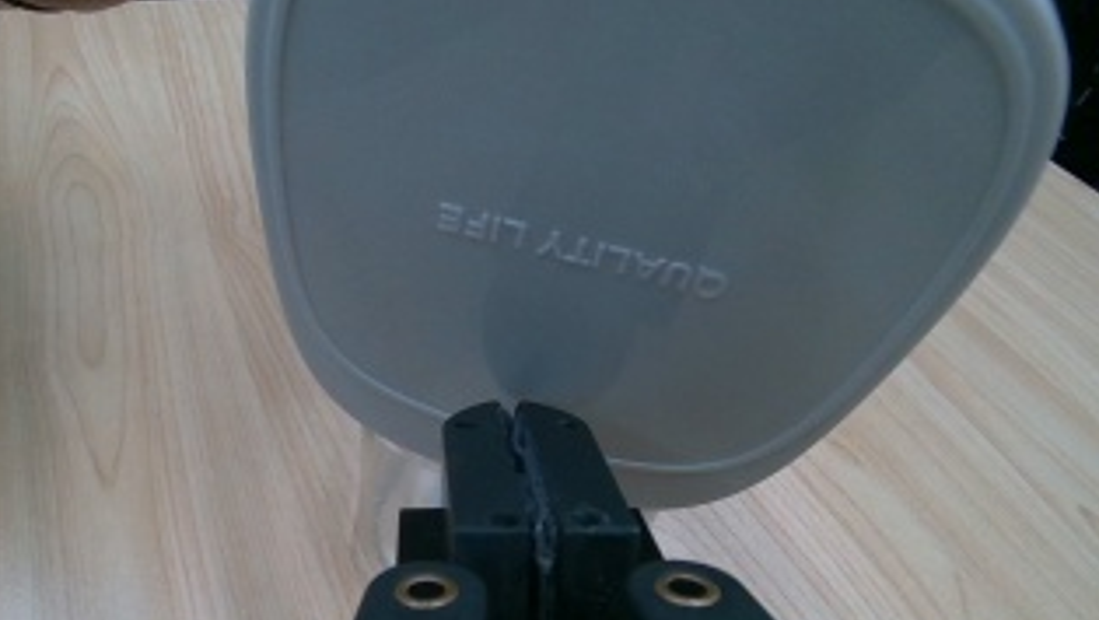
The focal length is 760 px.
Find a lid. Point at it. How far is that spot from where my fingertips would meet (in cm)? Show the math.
Where the fingertips would meet: pixel (503, 457), depth ≈ 11.2 cm
Lid: pixel (642, 208), depth ≈ 8.9 cm
Forward = object depth − fingertip depth = 8.9 − 11.2 = -2.3 cm
Right of the fingertips ≈ 1.4 cm
Down from the fingertips ≈ -3.0 cm
Total distance = √(forward² + right² + down²) = √((-2.3)² + 1.4² + (-3.0)²) = 4.0 cm
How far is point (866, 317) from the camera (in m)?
0.091
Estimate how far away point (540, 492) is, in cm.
8.8
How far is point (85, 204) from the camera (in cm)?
30.2
